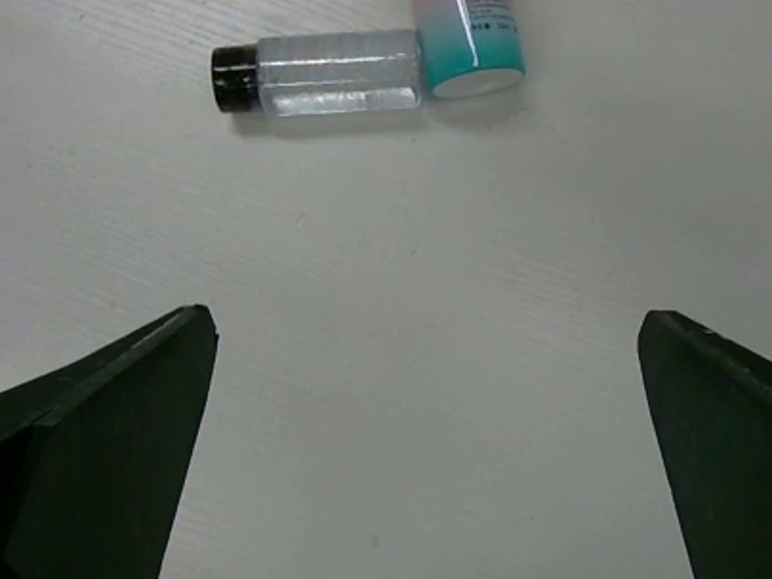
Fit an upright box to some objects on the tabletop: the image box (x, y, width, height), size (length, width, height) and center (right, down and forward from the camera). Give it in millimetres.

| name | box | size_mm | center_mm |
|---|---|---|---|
| clear bottle black cap | [212, 46, 47, 68] | [26, 19, 30] | [-65, -90, 331] |

